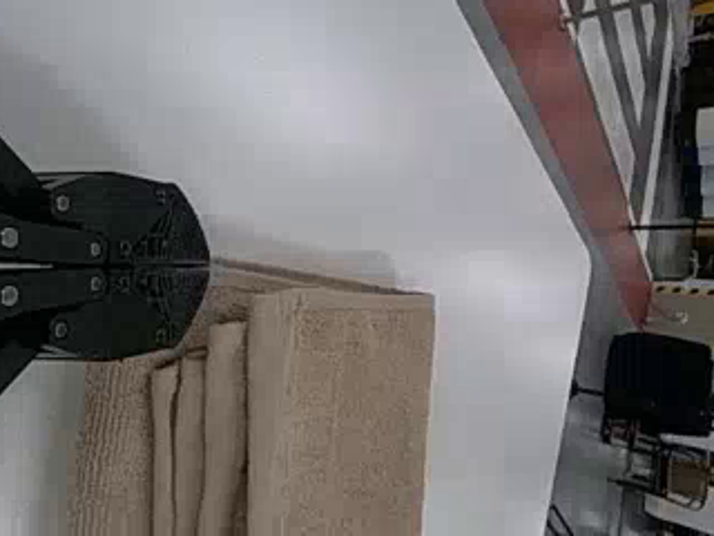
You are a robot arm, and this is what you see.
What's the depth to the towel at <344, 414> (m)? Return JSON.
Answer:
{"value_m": 0.250}
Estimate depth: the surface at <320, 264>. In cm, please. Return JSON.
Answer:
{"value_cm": 29.3}
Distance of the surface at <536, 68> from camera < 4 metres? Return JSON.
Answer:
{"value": true}
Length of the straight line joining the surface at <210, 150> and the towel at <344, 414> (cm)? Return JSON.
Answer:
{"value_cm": 14.7}
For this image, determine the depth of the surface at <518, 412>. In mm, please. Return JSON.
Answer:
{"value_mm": 556}
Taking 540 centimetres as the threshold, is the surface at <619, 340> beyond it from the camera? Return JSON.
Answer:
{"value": false}
